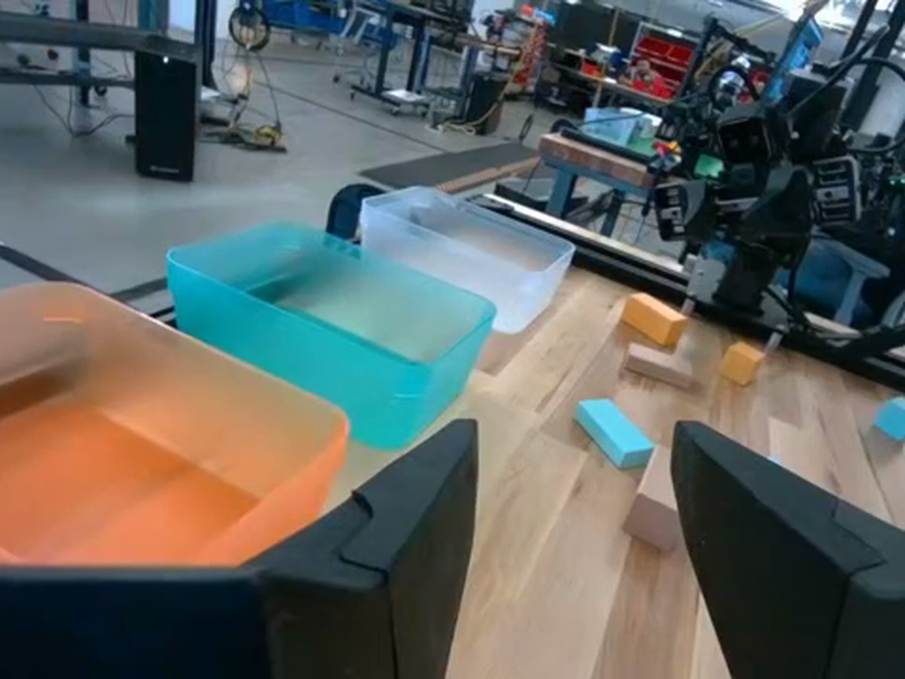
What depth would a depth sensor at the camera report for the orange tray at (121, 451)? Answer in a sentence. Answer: It's about 30.8 cm away.
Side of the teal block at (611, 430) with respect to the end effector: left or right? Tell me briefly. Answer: Confirmed: right.
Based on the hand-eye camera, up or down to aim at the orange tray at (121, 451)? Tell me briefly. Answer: Looks like down.
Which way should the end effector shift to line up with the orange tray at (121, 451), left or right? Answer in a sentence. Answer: Pretty sure it's left.
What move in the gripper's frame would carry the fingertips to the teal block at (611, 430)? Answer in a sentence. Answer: It's 4.6 cm right, 14.8 cm down and 28.9 cm forward in the gripper's frame.
